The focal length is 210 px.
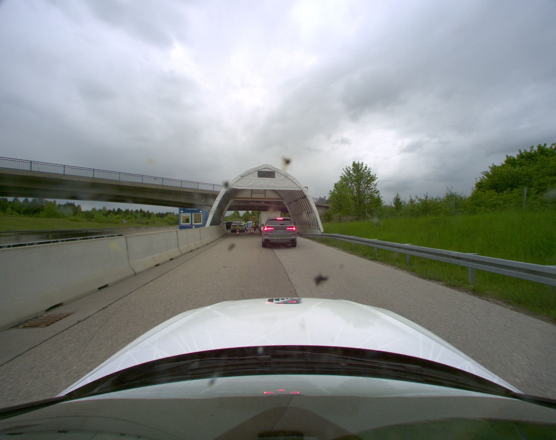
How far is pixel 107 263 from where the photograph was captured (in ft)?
17.3

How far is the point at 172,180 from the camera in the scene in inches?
1218

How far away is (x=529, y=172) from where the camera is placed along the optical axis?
14181 millimetres

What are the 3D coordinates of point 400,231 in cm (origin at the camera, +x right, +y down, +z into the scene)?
(638, 65, 1122)

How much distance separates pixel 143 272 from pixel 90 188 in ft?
96.9

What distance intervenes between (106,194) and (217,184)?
14.9 m

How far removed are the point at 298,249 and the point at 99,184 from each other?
29597mm

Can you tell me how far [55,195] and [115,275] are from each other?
36631 mm

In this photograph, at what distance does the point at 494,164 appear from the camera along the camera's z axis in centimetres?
1783

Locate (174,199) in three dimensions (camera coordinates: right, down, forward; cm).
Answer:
(-1686, -291, 3271)

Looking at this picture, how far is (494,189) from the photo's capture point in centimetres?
1596

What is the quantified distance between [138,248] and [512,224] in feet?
42.2

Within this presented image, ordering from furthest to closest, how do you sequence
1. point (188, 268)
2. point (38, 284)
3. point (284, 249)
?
point (284, 249) → point (188, 268) → point (38, 284)

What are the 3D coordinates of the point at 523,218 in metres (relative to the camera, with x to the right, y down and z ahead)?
(8.60, -0.01, 7.40)

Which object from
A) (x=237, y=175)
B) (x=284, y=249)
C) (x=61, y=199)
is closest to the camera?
(x=284, y=249)

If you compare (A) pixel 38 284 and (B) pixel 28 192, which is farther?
(B) pixel 28 192

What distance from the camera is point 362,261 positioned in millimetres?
7561

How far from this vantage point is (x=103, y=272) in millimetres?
5069

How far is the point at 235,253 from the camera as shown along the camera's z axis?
9757 millimetres

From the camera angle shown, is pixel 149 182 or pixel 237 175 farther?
pixel 149 182

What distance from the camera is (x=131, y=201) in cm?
3772

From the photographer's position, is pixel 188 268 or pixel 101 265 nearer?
pixel 101 265

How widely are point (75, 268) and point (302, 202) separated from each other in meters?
20.3
